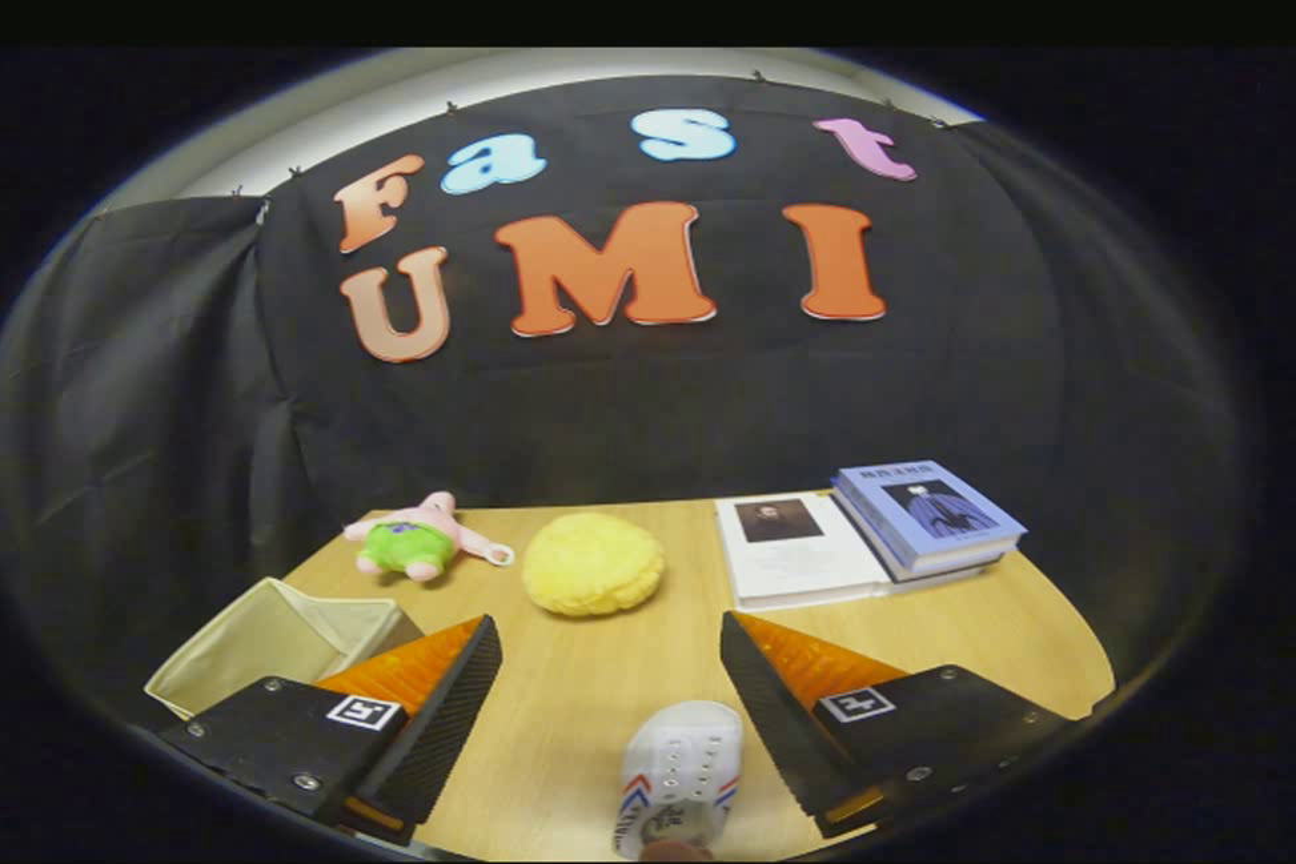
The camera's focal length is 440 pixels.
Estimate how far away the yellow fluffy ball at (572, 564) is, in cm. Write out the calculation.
Physical span: about 15.1 cm
Edges: (522, 564), (663, 564)
Apparent span = 663 - 522 = 141 px
Distance from the camera = focal length * physical span / apparent span = 440 * 15.1 / 141 = 47.1 cm
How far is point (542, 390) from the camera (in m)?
0.775
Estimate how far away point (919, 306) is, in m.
0.586
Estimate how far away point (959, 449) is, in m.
0.683
